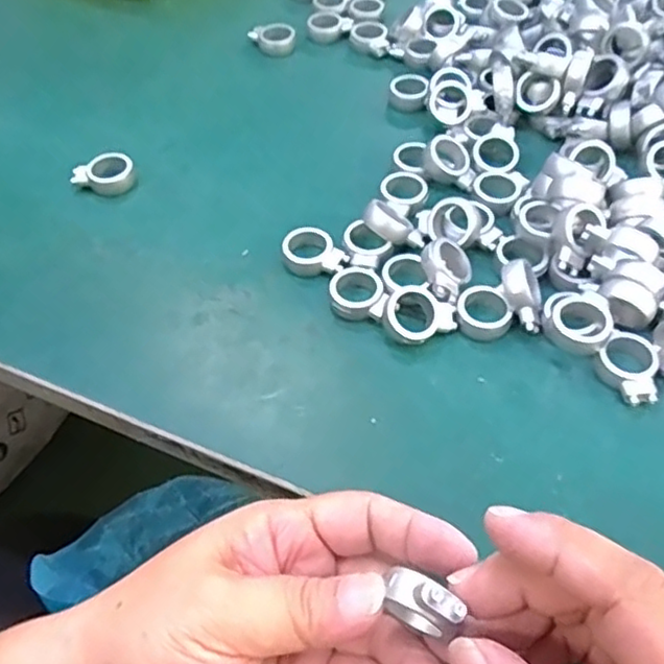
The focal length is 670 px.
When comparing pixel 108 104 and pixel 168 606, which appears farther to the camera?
pixel 108 104

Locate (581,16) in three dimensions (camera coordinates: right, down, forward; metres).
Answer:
(0.150, -0.190, 0.402)

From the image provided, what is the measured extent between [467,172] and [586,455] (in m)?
0.171

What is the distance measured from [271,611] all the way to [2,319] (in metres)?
0.206

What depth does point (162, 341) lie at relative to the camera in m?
0.311

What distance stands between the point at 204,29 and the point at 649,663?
0.475 meters

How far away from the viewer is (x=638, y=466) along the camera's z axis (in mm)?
268

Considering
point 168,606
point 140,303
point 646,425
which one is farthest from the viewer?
point 140,303

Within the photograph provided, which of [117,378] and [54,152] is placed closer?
[117,378]

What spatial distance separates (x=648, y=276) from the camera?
0.971 feet

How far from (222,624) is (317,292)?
0.564ft

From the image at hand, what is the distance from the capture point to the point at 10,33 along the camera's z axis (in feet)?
1.610

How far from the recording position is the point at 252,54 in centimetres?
46.4

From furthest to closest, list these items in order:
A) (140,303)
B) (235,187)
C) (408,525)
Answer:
(235,187)
(140,303)
(408,525)

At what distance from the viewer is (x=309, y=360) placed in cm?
30.7

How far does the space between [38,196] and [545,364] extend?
0.928 ft

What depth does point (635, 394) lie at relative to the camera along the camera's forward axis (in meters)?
0.281

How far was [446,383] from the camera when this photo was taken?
0.295 meters

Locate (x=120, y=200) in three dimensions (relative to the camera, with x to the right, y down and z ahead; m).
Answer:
(-0.118, -0.073, 0.372)

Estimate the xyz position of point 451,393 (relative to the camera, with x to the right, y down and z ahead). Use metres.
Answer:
(0.052, 0.027, 0.291)

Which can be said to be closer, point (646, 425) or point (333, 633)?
point (333, 633)

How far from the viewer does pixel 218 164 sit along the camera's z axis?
15.54 inches

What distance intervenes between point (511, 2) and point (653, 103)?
144 millimetres
